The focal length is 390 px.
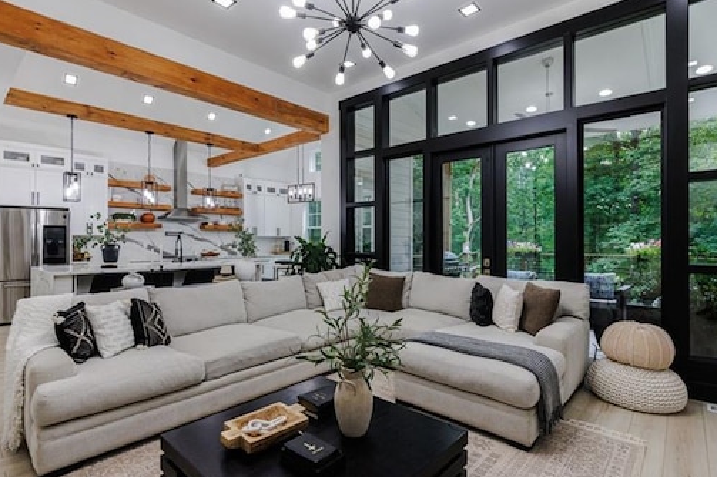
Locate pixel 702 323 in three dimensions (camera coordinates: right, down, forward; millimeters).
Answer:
(2781, 696, 3274)

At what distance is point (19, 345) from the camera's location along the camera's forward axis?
2.38m

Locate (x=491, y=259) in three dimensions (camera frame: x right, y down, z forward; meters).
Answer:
(1.48, 0.24, 4.45)

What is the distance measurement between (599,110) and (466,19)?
1.58 m

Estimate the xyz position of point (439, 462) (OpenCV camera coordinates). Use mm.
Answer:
(351, 975, 1709)

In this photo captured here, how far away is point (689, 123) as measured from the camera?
3.30m

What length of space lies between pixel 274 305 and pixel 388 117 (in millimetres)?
3082

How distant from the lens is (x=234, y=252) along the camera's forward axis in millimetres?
9023

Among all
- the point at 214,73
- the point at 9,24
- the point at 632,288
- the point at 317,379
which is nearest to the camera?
the point at 317,379

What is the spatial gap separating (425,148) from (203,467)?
4.25 meters

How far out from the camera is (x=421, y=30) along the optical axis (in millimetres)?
4244

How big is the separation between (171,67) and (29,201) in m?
3.87

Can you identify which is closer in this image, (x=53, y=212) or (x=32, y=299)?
(x=32, y=299)

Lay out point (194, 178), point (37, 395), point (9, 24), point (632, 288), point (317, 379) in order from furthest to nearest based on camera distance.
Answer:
point (194, 178) → point (632, 288) → point (9, 24) → point (317, 379) → point (37, 395)

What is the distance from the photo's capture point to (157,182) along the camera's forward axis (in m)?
7.75

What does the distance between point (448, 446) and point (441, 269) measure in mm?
3283

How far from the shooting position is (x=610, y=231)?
377 cm

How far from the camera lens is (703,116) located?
10.8 feet

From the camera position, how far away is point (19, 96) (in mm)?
5126

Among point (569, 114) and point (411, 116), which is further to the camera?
point (411, 116)

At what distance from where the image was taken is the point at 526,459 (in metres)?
2.30

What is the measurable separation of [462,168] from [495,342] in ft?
8.03

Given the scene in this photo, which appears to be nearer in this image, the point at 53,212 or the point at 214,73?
the point at 214,73
